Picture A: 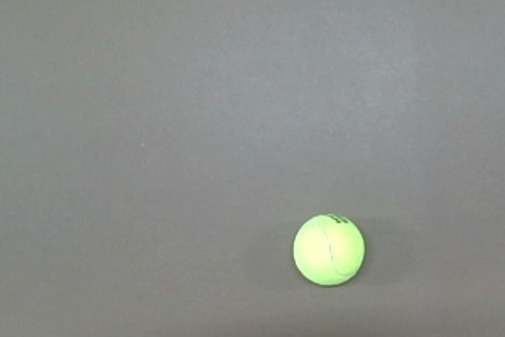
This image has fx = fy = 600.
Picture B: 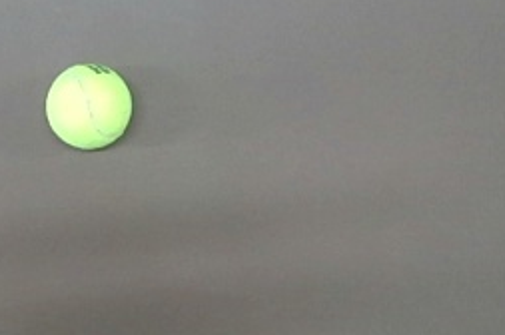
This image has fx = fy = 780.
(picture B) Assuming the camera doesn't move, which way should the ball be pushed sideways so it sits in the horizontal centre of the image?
Right
